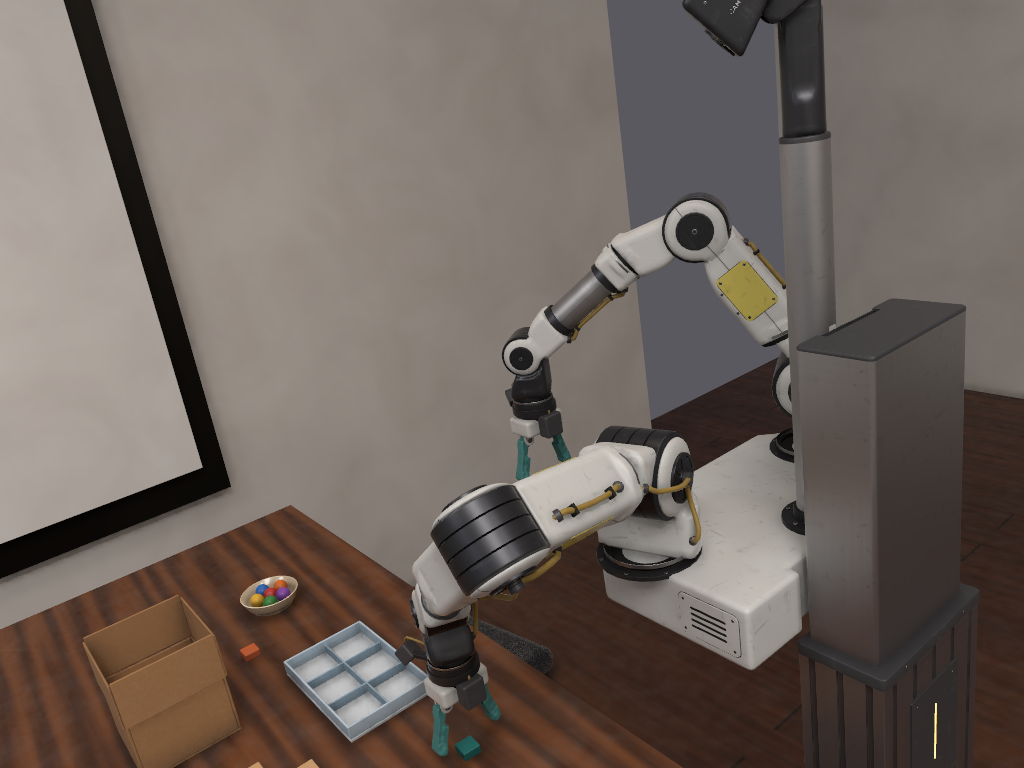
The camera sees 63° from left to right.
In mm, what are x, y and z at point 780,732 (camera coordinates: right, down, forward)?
(655, 850, 2048)

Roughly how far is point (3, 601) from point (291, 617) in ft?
3.637

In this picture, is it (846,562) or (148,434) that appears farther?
(148,434)

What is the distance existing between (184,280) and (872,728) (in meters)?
1.974

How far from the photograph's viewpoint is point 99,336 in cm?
209.5

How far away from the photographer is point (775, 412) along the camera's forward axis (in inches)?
152.45

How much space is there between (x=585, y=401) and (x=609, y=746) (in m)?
2.243

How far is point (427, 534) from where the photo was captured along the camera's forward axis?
9.598ft

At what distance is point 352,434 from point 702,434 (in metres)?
1.745

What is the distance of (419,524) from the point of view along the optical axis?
114.06 inches

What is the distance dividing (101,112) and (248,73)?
414 millimetres

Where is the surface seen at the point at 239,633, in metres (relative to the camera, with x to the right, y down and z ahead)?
(-0.478, 0.438, 1.475)

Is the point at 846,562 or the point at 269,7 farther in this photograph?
the point at 269,7

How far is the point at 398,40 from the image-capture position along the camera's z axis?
8.359ft

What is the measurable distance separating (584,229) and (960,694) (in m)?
2.329

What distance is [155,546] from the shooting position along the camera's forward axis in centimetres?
234.8

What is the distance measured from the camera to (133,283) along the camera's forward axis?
2.123m

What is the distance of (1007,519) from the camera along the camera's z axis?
2765 mm

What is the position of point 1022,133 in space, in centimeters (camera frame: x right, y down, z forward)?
(199.8, -98.1, 328.8)

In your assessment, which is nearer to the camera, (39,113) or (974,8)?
(39,113)

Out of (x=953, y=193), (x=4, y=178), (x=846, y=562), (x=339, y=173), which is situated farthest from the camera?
(x=953, y=193)

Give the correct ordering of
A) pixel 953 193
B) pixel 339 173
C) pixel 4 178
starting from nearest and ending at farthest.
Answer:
pixel 4 178 → pixel 339 173 → pixel 953 193

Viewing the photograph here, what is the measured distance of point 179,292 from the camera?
227.4 cm
